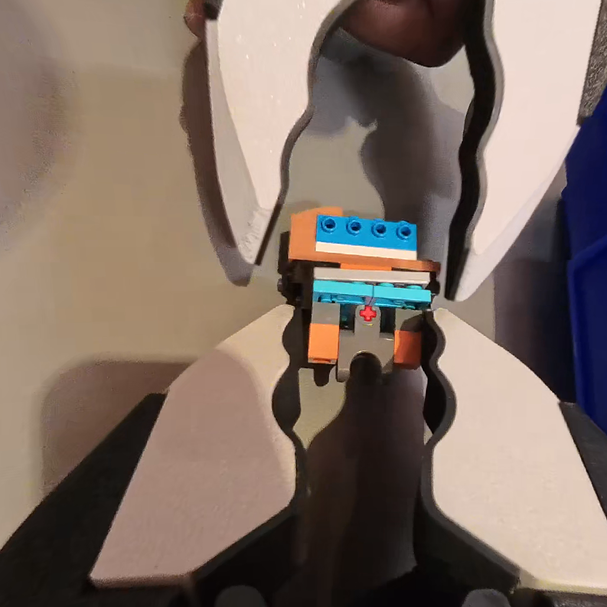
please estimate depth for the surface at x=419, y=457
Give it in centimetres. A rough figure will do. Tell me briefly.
The distance from the camera to the surface at x=419, y=457 is 15cm.

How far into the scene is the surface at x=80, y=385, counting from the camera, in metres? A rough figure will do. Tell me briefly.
From where the picture was taken, the surface at x=80, y=385 is about 0.14m away.

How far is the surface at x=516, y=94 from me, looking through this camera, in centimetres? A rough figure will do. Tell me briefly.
The distance between the lens and the surface at x=516, y=94 is 12cm.

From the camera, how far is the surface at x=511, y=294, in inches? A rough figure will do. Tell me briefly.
The depth of the surface at x=511, y=294 is 7in.

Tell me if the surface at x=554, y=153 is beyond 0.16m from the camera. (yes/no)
No

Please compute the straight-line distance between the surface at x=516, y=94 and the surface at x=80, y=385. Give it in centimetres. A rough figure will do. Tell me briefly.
Measured point to point, the surface at x=516, y=94 and the surface at x=80, y=385 are 14cm apart.

